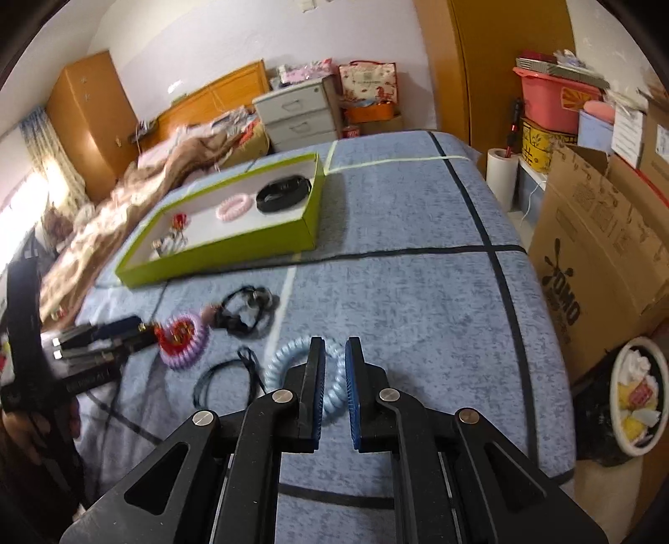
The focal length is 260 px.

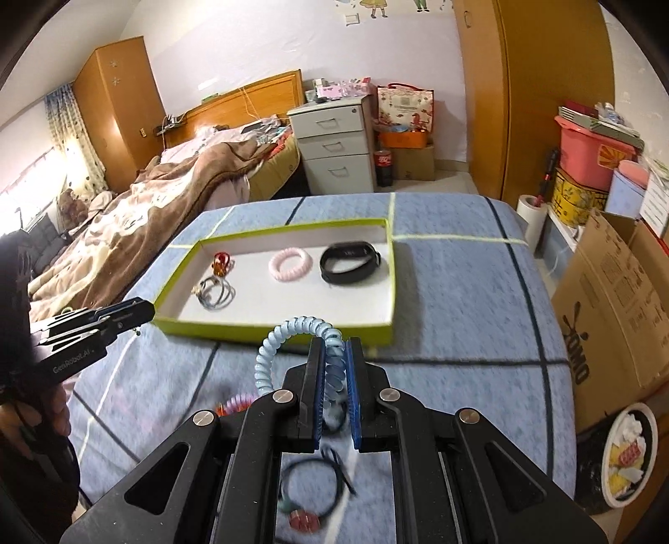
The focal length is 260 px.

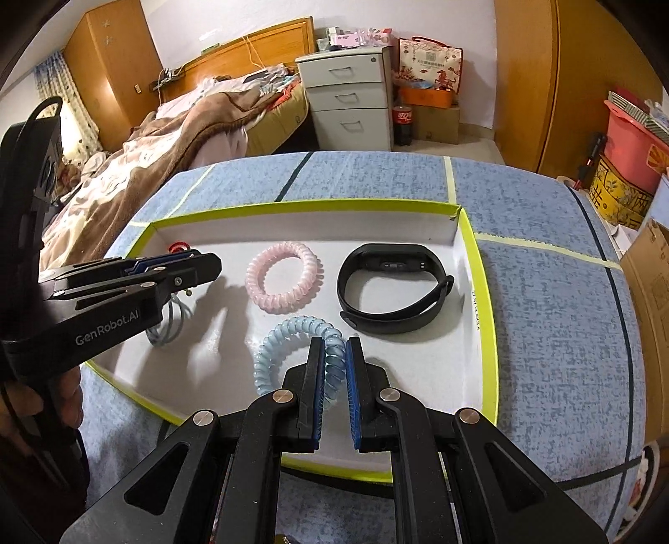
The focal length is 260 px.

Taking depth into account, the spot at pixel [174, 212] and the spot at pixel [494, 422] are 355 millimeters apart.
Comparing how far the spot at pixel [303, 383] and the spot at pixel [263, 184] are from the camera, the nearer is the spot at pixel [303, 383].
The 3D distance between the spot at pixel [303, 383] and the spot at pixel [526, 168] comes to 1121 millimeters.
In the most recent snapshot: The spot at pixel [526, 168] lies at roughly 731 millimeters from the camera.
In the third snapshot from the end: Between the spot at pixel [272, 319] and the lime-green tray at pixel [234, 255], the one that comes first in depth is the spot at pixel [272, 319].
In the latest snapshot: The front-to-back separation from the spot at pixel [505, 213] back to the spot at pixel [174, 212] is 94 millimeters.
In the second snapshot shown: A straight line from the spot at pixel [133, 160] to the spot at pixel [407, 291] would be 2449 millimeters long.
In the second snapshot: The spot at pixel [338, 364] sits 119 millimeters from the camera.
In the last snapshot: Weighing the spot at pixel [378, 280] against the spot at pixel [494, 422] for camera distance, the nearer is the spot at pixel [494, 422].
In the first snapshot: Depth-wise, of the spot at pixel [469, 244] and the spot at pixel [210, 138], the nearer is the spot at pixel [469, 244].
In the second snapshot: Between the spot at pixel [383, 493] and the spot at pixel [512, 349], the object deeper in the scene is the spot at pixel [512, 349].
